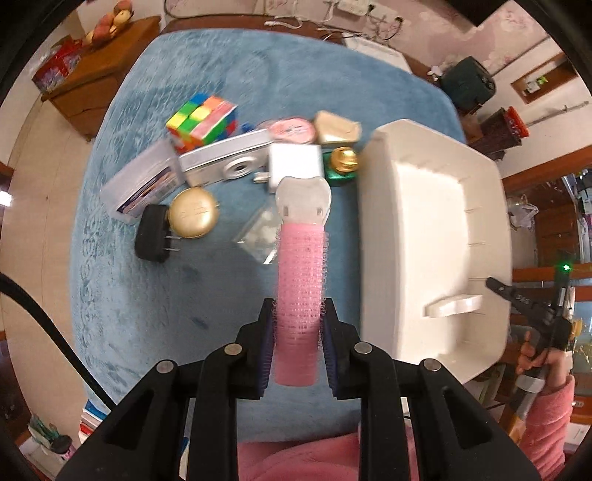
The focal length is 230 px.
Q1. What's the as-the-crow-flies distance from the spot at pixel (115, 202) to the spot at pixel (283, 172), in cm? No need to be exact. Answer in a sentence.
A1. The estimated distance from the spot at pixel (283, 172) to the spot at pixel (115, 202) is 17 centimetres.

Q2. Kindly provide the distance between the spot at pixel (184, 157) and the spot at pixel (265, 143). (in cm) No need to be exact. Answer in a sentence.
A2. The direct distance between the spot at pixel (184, 157) and the spot at pixel (265, 143) works out to 8 centimetres.

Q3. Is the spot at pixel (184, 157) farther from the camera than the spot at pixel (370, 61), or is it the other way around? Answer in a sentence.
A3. Depth comparison of the spot at pixel (184, 157) and the spot at pixel (370, 61): the farther is the spot at pixel (370, 61).

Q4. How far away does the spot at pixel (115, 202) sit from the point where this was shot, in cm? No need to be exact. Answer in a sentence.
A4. Relative to the camera, the spot at pixel (115, 202) sits at a depth of 16 centimetres.

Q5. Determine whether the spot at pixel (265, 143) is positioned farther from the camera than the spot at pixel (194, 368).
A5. Yes.

